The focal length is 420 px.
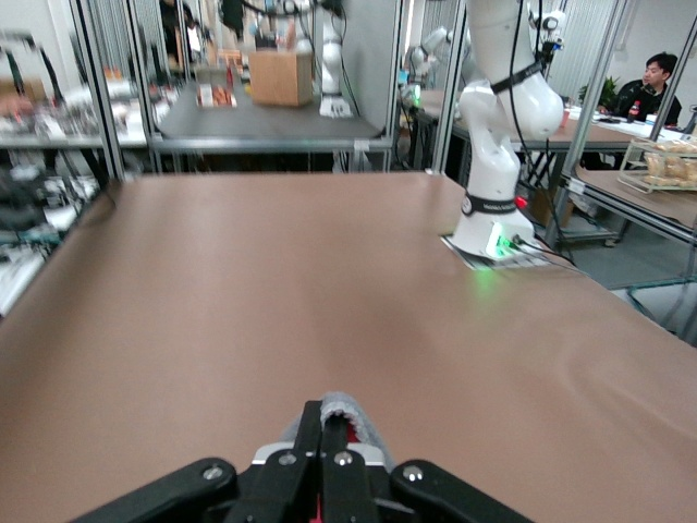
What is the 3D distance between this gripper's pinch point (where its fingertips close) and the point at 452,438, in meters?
0.454

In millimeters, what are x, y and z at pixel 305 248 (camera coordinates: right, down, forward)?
(-113, -42, 1033)

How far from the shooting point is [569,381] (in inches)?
26.35

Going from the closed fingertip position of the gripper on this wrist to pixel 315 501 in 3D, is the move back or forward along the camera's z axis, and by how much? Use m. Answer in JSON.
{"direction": "back", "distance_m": 0.036}

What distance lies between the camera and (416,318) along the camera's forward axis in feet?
2.622

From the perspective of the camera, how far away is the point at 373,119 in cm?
240.4

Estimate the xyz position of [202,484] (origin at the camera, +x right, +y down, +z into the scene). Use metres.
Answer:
(-0.037, 0.054, 0.104)

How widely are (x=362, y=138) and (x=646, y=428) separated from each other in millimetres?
1851

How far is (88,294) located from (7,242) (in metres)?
0.351

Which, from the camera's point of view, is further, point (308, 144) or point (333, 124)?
point (333, 124)

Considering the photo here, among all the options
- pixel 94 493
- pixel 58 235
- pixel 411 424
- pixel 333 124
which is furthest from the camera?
pixel 333 124

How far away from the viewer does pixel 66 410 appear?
1.854ft

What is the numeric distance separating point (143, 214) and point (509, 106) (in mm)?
972

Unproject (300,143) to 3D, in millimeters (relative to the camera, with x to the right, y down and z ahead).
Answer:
(-255, -604, 2072)

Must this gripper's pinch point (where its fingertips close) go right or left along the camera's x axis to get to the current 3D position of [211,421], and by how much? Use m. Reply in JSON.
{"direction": "left", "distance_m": 0.178}

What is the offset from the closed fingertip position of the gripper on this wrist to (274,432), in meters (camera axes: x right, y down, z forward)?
(-0.091, 0.156, 0.390)

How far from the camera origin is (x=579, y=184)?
5.515ft

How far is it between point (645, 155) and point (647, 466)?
156.5 cm

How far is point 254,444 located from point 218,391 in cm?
11.1

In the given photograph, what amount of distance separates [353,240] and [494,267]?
0.356 meters

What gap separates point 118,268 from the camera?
35.50 inches

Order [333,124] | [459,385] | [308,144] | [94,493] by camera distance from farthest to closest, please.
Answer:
1. [333,124]
2. [308,144]
3. [459,385]
4. [94,493]

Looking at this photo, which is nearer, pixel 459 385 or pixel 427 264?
pixel 459 385

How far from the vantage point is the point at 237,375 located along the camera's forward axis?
2.103 feet

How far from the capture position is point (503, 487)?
0.501 metres

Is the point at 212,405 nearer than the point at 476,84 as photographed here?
Yes

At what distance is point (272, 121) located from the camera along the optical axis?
7.954 feet
